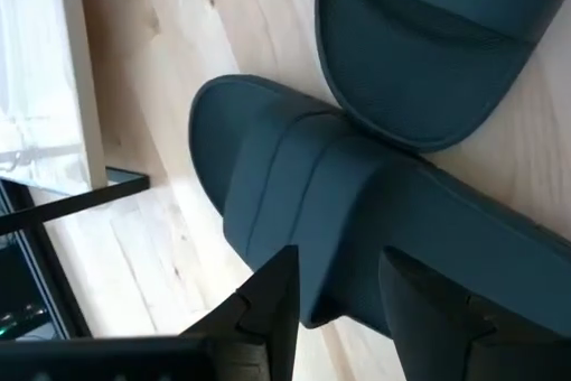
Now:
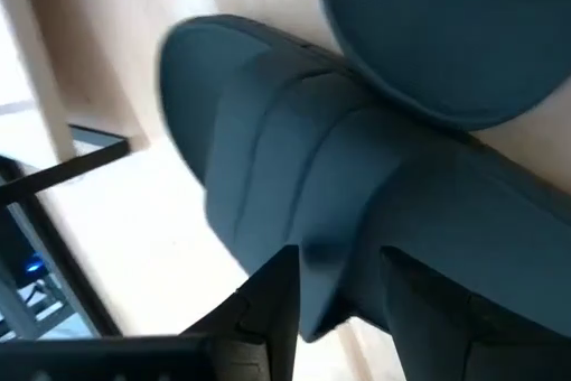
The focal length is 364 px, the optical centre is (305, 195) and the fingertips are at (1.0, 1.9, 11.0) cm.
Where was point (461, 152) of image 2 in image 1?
[419, 170]
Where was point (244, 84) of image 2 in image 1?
[264, 120]
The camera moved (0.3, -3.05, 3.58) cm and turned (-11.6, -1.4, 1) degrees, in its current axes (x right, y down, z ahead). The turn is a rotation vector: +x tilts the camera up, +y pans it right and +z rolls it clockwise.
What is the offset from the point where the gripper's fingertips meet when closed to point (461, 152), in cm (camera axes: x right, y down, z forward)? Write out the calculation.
Same point in image 1: (419, 170)
Lens distortion: small
Without the rotation = (419, 170) rotated by (11.6, 1.4, -1) degrees = (432, 91)
Shift in y = 91 - 152 = -61 px
Pixels from centre = 91 - 195 = -104 px
Depth = (focal length * move down - pixels from centre * move ahead) / shift = (364 * (-3.05) - (-104) * 3.58) / (-61) = (-1110.2 - (-372.32)) / (-61) = -737.88 / (-61) = 12.1 cm
Right of the camera = (x - centre x) * depth / focal length = (461 - 305) * 12.1 / 364 = 5.2 cm
Down from the camera = (y - centre y) * depth / focal length = (152 - 195) * 12.1 / 364 = -1.4 cm
Offset = (right, down, depth) - fingertips = (5.2, -1.4, 12.1) - (1.0, 1.9, 11.0) = (4.2, -3.3, 1.1) cm
Would closing now pinch that exact spot? no
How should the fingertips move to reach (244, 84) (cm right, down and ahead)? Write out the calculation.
Same point in image 1: (264, 120)
Lens distortion: small
Without the rotation = (264, 120) rotated by (11.6, 1.4, -1) degrees = (269, 40)
Shift in y = 40 - 84 = -44 px
Pixels from centre = 40 - 195 = -155 px
Depth = (focal length * move down - pixels from centre * move ahead) / shift = (364 * (-3.05) - (-155) * 3.58) / (-44) = (-1110.2 - (-554.9)) / (-44) = -555.3 / (-44) = 12.6 cm
Right of the camera = (x - centre x) * depth / focal length = (244 - 305) * 12.6 / 364 = -2.1 cm
Down from the camera = (y - centre y) * depth / focal length = (84 - 195) * 12.6 / 364 = -3.8 cm
Offset = (right, down, depth) - fingertips = (-2.1, -3.8, 12.6) - (1.0, 1.9, 11.0) = (-3.1, -5.7, 1.6) cm
Would closing now pinch that exact spot? no
